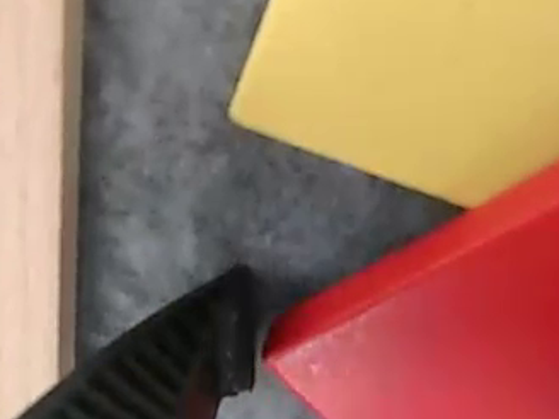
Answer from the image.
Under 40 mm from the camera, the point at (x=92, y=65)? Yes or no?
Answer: No.
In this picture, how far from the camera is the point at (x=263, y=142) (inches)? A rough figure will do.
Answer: Approx. 4 in.
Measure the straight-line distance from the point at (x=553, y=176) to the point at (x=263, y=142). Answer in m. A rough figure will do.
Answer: Approx. 0.04 m.
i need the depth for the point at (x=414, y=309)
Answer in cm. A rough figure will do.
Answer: Approx. 11 cm.
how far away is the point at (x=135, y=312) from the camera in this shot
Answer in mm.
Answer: Approx. 122 mm.
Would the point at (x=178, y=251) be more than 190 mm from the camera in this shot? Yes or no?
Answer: No.
